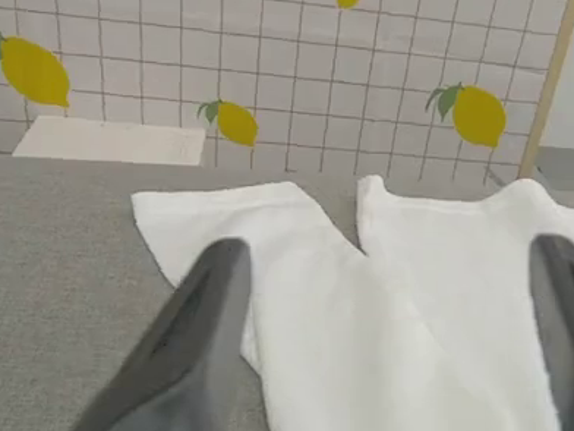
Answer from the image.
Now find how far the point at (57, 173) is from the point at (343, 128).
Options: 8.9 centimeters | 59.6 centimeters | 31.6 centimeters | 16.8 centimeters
59.6 centimeters
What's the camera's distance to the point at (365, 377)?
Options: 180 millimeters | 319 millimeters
319 millimeters
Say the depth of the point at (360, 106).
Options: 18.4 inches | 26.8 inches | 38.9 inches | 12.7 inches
38.9 inches
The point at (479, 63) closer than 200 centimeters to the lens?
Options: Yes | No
Yes
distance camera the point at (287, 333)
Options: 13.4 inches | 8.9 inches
13.4 inches
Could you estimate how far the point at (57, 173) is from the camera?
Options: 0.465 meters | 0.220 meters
0.465 meters
